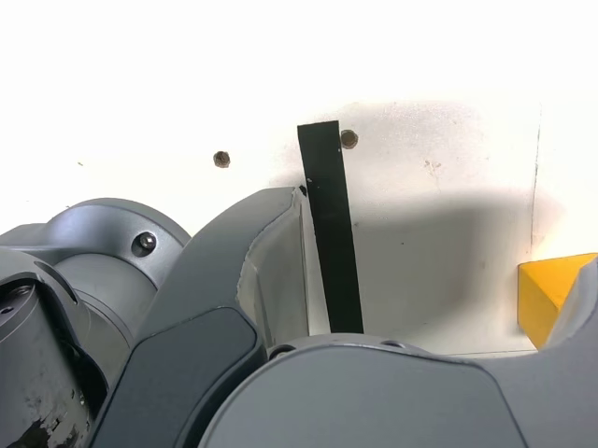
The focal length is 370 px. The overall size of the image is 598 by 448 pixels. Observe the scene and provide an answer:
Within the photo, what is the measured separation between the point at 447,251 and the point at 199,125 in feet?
0.48

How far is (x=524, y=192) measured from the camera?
7.09 inches

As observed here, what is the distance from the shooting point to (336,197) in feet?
0.62

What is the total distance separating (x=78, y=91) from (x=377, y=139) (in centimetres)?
14.9

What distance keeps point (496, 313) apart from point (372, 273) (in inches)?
3.05

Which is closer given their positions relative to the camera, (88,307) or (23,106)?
(88,307)

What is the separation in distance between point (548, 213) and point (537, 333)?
0.206ft

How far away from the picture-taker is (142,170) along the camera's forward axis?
0.631 feet

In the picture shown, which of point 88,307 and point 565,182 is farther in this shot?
point 565,182

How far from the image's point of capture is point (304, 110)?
17.3 centimetres

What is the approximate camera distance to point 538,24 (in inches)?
5.94

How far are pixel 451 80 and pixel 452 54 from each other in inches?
0.42

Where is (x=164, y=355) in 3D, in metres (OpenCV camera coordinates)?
(-0.025, 0.025, 0.068)

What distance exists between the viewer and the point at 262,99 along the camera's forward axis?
17.3 cm

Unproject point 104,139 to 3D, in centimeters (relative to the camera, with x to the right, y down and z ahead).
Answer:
(-9.9, -4.4, 18.8)

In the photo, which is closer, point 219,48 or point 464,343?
point 219,48

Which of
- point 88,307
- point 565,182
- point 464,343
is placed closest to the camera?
point 88,307

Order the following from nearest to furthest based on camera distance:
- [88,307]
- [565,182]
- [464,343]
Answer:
[88,307] < [565,182] < [464,343]

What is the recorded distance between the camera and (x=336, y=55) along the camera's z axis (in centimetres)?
16.2

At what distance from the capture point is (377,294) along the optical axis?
21.2 centimetres

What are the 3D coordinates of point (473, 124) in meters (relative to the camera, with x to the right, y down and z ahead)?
(0.083, -0.047, 0.169)

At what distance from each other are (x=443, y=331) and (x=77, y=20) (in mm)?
253

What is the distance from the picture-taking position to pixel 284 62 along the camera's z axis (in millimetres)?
165
